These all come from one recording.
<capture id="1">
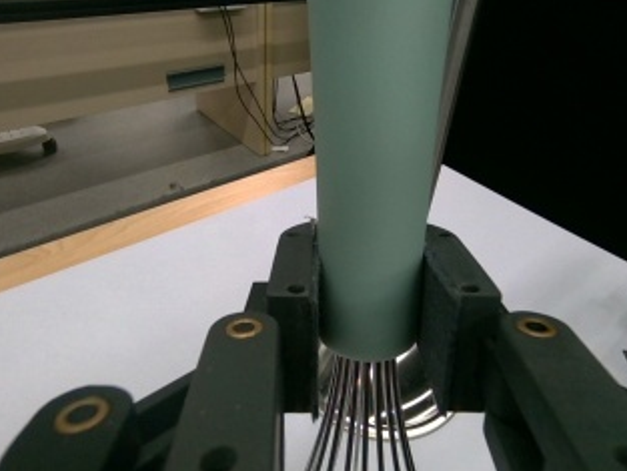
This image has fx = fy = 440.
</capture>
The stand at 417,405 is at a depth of 13 inches.
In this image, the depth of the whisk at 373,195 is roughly 3 inches.
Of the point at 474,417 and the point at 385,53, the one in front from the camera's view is the point at 385,53.
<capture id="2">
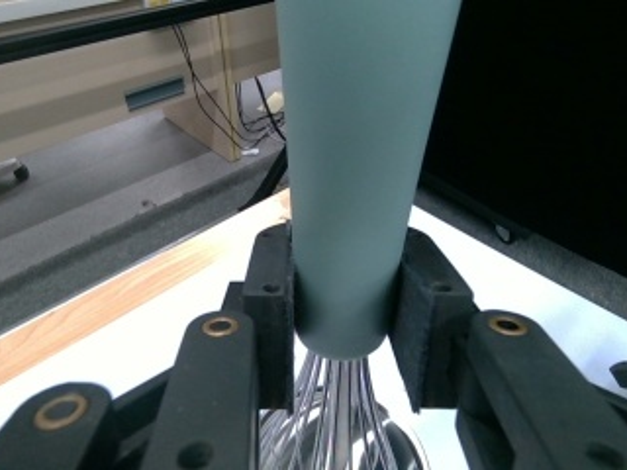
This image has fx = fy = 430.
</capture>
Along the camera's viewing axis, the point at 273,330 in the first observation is 3 inches out.
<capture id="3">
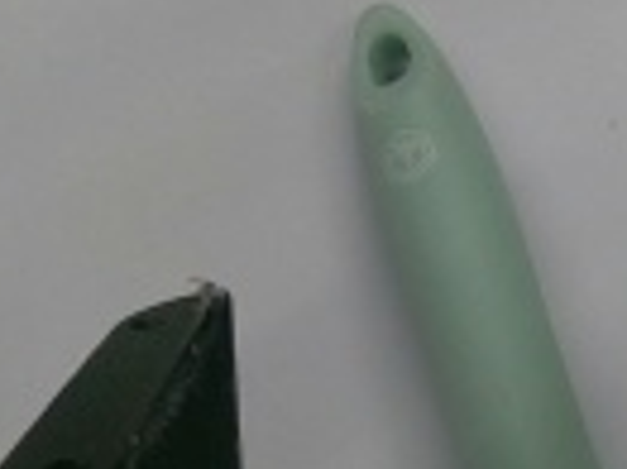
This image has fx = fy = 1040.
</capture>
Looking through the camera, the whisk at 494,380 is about 7 inches away.
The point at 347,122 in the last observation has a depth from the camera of 9 inches.
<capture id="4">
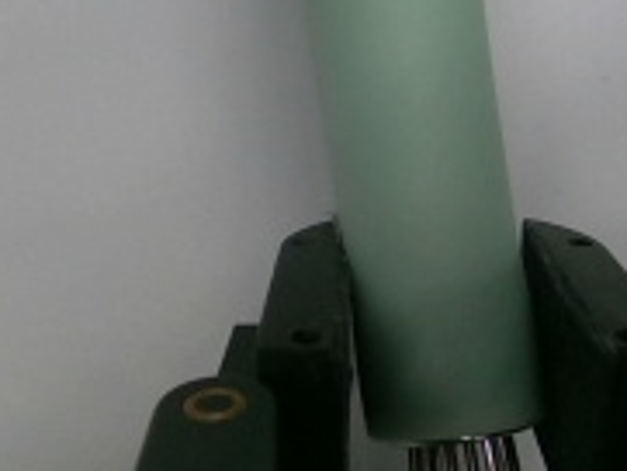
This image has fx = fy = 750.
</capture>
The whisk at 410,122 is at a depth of 3 inches.
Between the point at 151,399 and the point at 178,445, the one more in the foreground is the point at 178,445.
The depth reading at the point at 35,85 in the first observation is 48 inches.
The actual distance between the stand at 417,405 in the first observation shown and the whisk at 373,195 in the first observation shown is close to 12 inches.
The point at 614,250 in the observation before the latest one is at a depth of 8 inches.
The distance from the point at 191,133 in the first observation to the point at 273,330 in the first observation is 80 inches.
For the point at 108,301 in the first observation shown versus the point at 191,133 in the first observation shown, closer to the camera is the point at 108,301 in the first observation shown.
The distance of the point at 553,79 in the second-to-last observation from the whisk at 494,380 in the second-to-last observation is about 3 inches.
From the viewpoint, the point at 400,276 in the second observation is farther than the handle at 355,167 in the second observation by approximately 1 inch.
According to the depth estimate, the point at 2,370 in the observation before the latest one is 8 inches from the camera.
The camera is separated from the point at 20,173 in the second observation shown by 65 inches.
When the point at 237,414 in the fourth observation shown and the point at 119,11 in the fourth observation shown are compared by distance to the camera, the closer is the point at 237,414 in the fourth observation shown.
